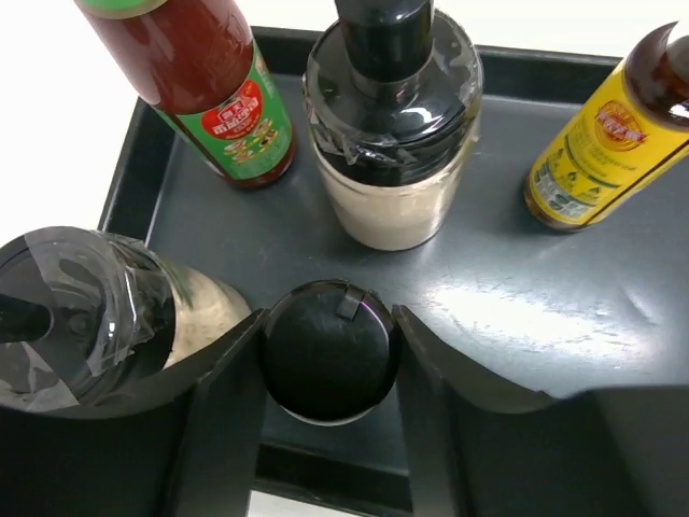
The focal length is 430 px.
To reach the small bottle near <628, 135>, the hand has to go right.
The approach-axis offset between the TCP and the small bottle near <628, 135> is 0.04 meters.
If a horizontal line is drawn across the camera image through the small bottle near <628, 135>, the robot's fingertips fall below it.
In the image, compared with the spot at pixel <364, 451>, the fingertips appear higher.
